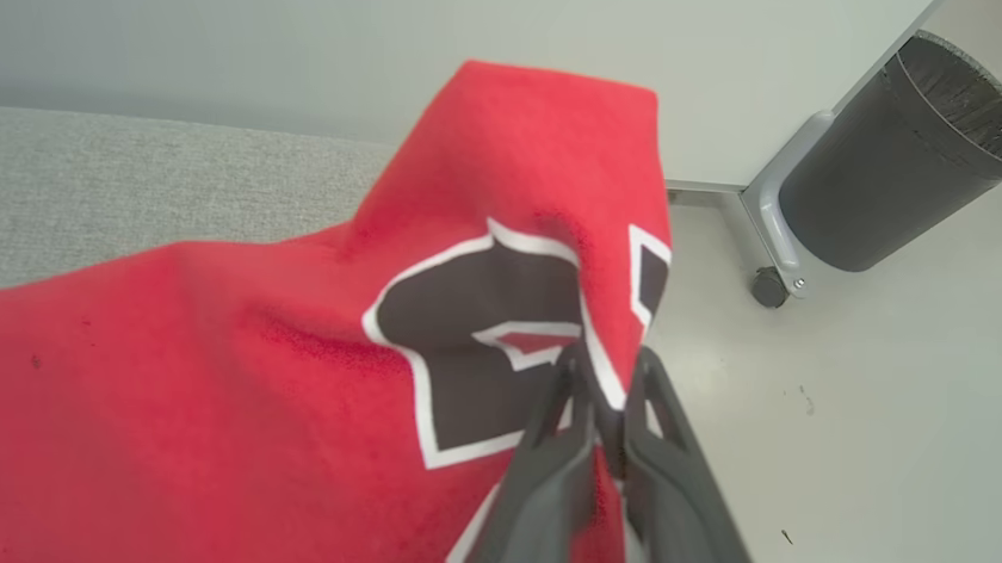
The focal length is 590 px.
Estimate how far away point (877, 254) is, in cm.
106.2
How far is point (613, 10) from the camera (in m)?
0.582
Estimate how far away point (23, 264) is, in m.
0.212
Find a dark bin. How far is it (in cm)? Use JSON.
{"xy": [928, 136], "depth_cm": 81.5}
